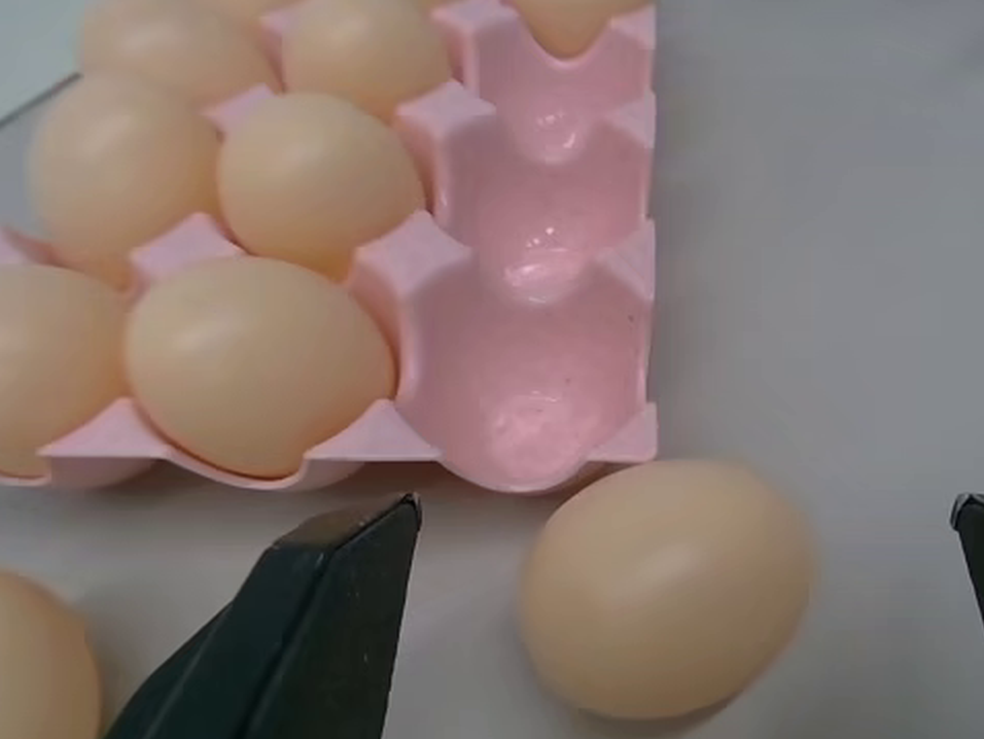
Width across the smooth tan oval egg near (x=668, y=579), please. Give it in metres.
0.042
